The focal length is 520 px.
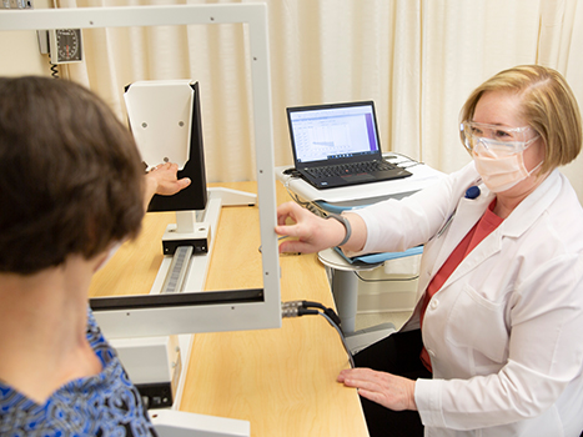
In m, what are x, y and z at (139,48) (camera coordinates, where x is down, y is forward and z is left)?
(-0.67, 2.09, 0.60)

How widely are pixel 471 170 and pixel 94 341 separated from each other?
100 cm

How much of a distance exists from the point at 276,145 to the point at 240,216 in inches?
21.6

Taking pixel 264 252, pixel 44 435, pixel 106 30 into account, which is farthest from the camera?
pixel 106 30

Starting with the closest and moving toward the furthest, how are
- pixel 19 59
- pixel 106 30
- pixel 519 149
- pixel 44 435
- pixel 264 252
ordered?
1. pixel 44 435
2. pixel 264 252
3. pixel 519 149
4. pixel 19 59
5. pixel 106 30

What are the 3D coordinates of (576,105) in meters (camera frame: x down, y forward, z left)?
(-0.23, 1.03, -0.58)

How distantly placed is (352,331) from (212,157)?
0.94 m

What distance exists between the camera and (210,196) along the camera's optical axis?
1824 millimetres

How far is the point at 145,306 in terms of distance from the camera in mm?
892

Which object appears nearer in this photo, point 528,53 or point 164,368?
point 164,368

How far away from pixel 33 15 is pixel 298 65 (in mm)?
1493

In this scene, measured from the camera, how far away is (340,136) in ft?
6.31

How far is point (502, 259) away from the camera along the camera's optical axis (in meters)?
1.03

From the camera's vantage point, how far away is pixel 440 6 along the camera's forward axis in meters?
2.11

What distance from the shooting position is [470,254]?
3.60 ft

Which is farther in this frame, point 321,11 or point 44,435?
point 321,11

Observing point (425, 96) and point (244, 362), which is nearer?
point (244, 362)

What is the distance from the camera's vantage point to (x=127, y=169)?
0.50m

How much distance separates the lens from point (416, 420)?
3.97 feet

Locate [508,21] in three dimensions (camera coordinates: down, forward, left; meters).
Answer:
(-0.83, 2.14, -0.92)

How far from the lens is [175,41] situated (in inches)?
82.4

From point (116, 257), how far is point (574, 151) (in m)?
1.18

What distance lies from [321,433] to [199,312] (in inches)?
11.2
